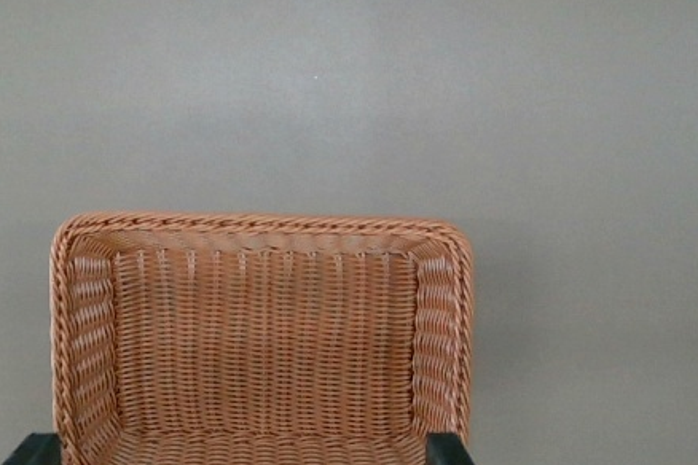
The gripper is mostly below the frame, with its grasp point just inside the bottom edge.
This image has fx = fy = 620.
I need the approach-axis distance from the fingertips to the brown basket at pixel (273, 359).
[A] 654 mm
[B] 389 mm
B
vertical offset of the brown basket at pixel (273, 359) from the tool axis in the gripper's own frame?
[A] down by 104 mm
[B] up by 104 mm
A
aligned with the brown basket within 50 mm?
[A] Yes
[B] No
B
